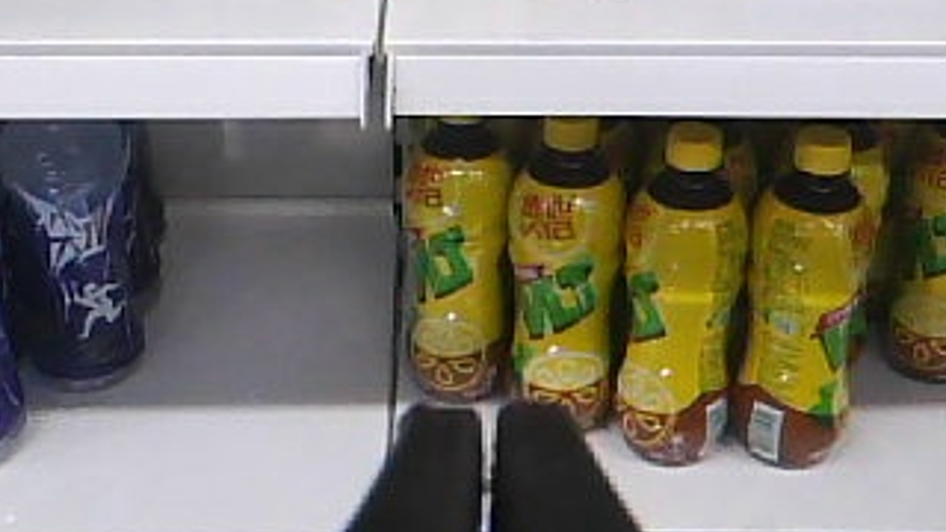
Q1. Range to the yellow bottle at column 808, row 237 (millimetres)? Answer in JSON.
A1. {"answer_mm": 779}

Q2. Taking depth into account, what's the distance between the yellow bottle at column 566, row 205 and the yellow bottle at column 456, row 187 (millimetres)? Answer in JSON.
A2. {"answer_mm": 67}

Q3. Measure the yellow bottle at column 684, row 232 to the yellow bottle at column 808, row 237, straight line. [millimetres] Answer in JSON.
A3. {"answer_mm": 66}

